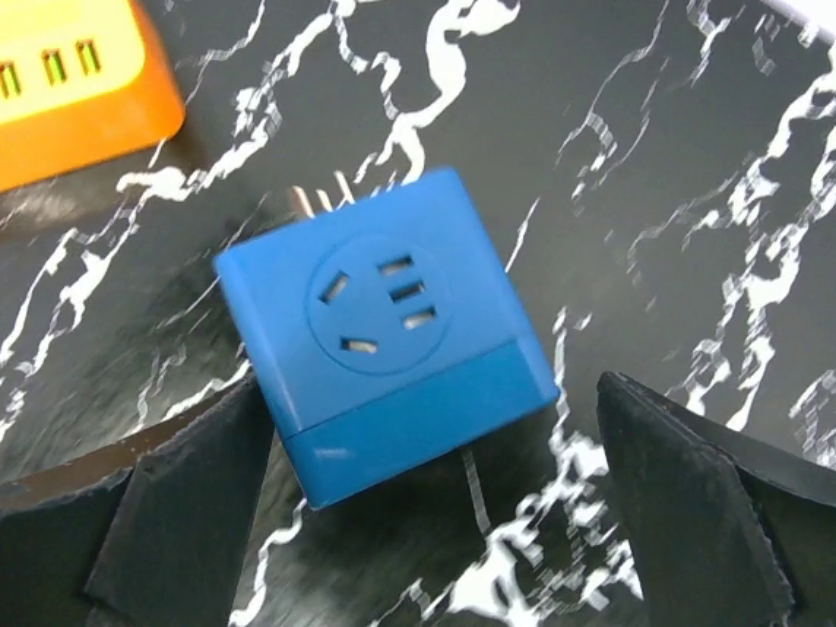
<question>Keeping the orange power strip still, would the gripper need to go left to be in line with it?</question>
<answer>yes</answer>
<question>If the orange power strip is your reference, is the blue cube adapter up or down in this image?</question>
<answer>down</answer>
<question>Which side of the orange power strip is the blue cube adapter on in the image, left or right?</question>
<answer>right</answer>
